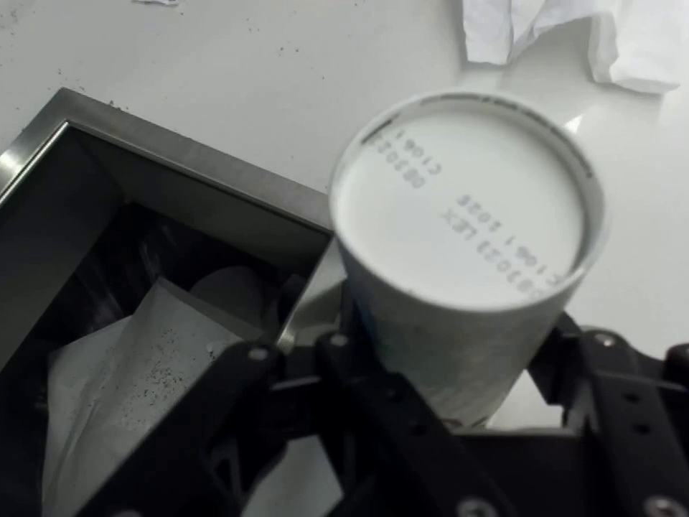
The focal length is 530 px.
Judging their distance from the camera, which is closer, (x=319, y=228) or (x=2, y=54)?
(x=319, y=228)

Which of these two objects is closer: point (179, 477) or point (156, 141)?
point (179, 477)

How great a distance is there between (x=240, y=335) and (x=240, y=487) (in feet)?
0.90

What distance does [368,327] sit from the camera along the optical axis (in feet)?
0.40

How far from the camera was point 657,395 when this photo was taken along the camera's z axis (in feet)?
0.32

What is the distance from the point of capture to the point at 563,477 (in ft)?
0.28

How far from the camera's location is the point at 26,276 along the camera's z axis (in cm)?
28.2

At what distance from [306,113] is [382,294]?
19.4 cm

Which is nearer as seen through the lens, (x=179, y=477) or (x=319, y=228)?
(x=179, y=477)

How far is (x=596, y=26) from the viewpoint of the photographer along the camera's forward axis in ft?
0.83

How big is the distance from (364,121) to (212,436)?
20.7 cm

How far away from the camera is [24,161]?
25.9 centimetres

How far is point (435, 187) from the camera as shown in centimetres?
10.4

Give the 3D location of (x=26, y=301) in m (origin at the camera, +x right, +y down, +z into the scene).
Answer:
(-0.176, 0.024, 0.291)

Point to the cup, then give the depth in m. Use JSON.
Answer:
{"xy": [469, 216], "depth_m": 0.101}

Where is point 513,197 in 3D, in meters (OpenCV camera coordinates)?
(0.033, -0.012, 0.102)

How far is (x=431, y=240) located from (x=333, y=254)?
0.14m

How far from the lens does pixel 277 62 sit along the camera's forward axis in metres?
0.29
